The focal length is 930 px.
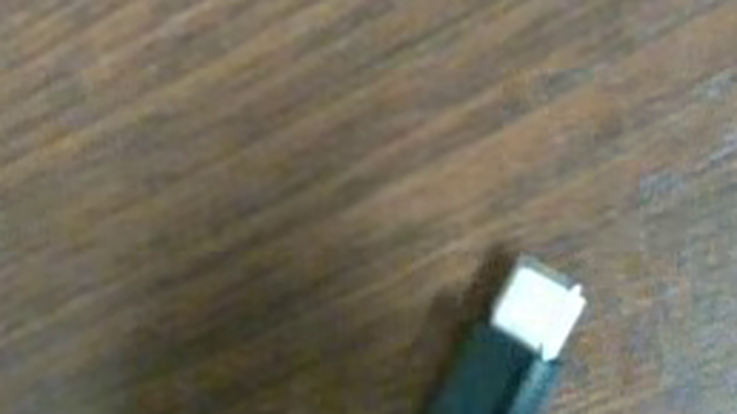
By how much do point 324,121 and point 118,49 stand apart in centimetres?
2.6

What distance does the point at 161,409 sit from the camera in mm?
107

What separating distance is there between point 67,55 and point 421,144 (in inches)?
1.69

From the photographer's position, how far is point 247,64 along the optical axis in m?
0.10

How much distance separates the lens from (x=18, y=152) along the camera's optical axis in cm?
10.8

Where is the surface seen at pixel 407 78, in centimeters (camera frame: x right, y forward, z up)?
(0.4, 10.3, 1.4)

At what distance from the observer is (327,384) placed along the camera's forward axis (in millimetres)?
105

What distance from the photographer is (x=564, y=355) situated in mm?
102

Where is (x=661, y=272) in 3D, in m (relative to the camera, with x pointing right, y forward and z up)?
(0.031, 0.101, -0.007)

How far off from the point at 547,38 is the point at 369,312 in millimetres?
36

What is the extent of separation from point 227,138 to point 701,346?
56 millimetres

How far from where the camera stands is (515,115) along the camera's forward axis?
102mm

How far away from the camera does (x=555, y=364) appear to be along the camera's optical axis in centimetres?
10.1

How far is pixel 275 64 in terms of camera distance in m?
0.10

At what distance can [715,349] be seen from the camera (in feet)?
0.33

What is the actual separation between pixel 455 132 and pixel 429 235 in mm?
12

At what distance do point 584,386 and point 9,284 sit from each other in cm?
6.8

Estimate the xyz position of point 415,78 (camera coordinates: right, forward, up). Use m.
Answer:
(0.005, 0.103, 0.014)
